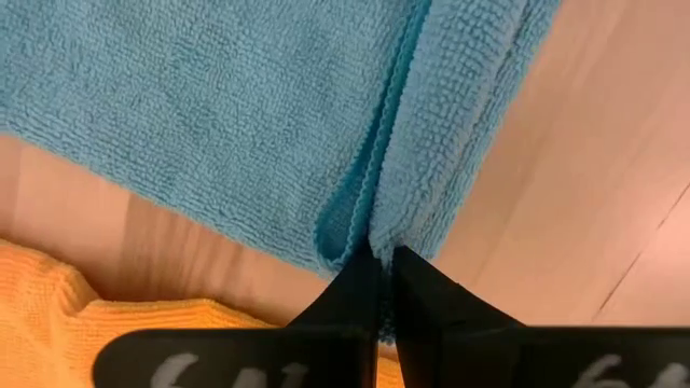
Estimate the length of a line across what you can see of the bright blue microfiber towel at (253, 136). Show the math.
Real span ≈ 16.4 cm
Edge pixels: (19, 136), (492, 136)
Apparent span = 492 − 19 = 473 px
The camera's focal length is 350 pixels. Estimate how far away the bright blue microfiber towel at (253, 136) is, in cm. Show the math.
Depth = focal length × real span / apparent span = 350 × 16.4 / 473 = 12.1 cm
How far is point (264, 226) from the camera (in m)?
0.12
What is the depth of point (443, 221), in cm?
11.4
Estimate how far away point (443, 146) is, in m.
0.10
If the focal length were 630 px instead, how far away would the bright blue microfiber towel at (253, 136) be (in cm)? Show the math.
Depth = focal length × real span / apparent span = 630 × 16.4 / 473 = 21.8 cm
